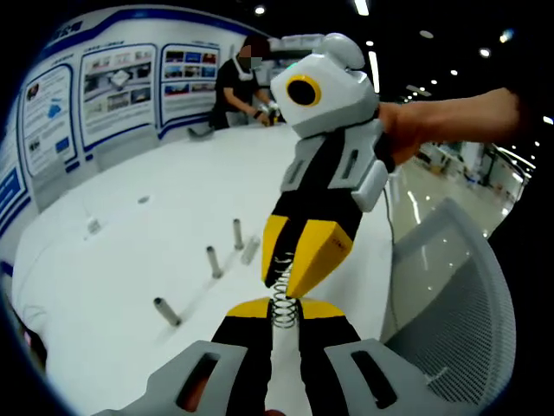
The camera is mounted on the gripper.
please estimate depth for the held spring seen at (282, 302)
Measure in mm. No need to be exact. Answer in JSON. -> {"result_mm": 113}
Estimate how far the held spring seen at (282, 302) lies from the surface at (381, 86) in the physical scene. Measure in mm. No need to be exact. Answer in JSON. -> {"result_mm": 6627}
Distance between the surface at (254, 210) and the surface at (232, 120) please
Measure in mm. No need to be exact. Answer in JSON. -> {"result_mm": 1286}
